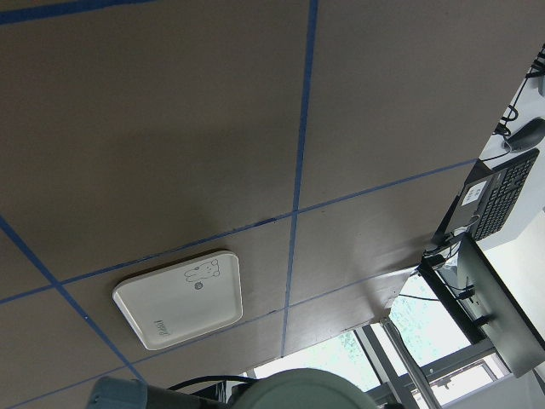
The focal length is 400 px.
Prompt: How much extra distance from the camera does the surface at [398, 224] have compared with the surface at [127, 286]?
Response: 20.8 cm.

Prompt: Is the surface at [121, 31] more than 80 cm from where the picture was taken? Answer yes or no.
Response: No.

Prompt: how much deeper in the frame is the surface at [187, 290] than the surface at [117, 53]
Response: 37.6 cm.

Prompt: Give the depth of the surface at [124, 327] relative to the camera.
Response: 78.2 cm.

